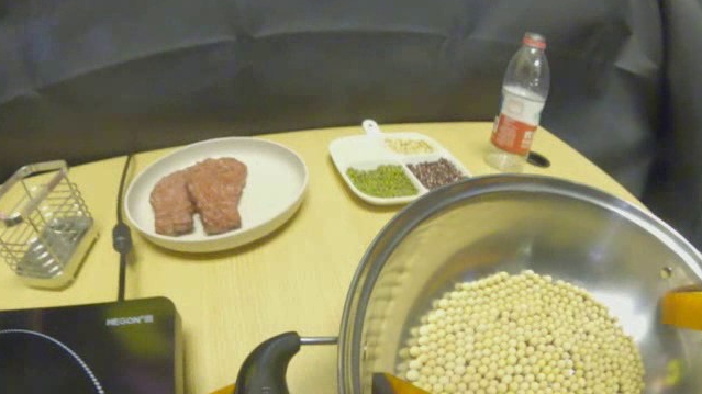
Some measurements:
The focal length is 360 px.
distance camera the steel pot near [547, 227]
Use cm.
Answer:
23.4 centimetres
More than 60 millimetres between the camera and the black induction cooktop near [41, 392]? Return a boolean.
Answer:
true
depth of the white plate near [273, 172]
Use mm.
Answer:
444 millimetres
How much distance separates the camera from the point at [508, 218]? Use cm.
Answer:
23.1 centimetres
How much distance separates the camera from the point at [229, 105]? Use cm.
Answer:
51.3 centimetres
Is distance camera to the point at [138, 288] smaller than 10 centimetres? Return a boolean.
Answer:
false
